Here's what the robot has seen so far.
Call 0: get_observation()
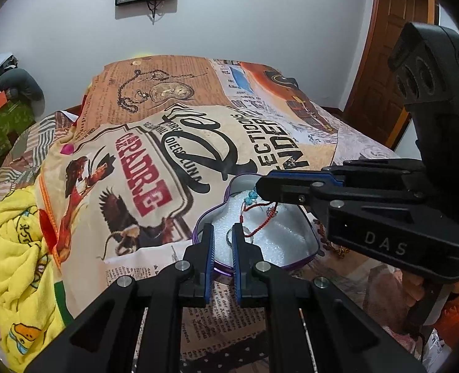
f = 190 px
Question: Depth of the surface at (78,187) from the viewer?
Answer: The camera sees the surface at (78,187) at a depth of 21.3cm.

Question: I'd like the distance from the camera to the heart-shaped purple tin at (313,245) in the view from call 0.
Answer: By my estimate, the heart-shaped purple tin at (313,245) in the view from call 0 is 14.0cm from the camera.

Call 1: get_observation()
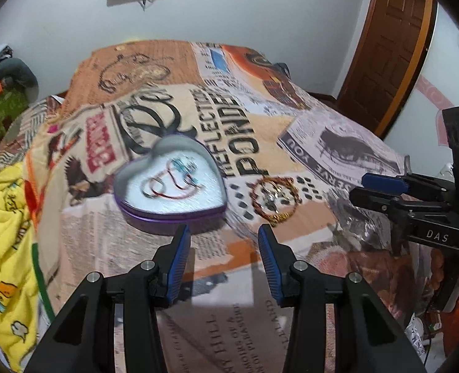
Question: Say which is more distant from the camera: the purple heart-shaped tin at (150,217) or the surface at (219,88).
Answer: Checking the purple heart-shaped tin at (150,217) against the surface at (219,88), the farther from the camera turns out to be the surface at (219,88).

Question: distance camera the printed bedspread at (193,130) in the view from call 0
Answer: The distance from the camera to the printed bedspread at (193,130) in the view from call 0 is 25.0cm.

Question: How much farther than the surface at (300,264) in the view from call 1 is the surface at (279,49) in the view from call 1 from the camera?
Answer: Seen from the camera, the surface at (279,49) in the view from call 1 lies further off than the surface at (300,264) in the view from call 1 by about 121.4cm.

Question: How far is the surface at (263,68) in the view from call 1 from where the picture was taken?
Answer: Looking through the camera, the surface at (263,68) in the view from call 1 is about 60.0cm away.

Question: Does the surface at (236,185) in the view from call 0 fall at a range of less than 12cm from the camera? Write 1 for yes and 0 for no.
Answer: 0

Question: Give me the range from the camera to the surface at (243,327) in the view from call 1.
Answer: The surface at (243,327) in the view from call 1 has a depth from the camera of 11.5cm.

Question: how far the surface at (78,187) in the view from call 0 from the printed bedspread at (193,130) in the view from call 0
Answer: A string stretched from the surface at (78,187) in the view from call 0 to the printed bedspread at (193,130) in the view from call 0 would measure 19.1cm.

